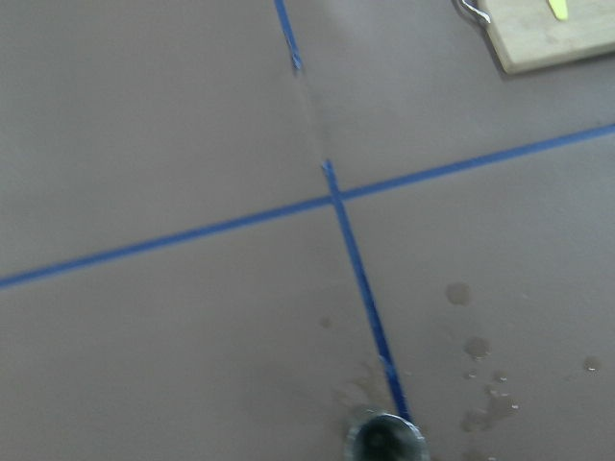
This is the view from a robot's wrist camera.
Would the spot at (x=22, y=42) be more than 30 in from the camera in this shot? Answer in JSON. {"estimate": false}
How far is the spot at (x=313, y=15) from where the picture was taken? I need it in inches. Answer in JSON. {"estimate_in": 19.8}
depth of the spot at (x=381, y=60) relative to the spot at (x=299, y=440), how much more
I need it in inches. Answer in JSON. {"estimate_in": 4.1}
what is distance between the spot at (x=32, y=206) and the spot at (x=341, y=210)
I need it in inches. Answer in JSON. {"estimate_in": 12.3}
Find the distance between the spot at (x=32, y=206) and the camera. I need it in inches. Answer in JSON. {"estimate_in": 17.8}
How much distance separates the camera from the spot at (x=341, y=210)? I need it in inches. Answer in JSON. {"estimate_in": 17.3}
